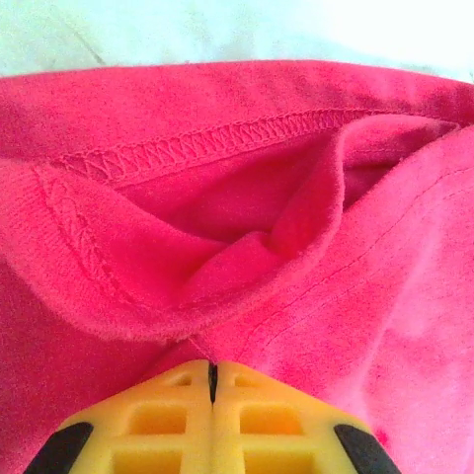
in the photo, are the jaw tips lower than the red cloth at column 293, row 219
yes
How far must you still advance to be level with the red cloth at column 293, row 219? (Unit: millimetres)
26 mm
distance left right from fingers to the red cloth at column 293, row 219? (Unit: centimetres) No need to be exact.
right 2 cm
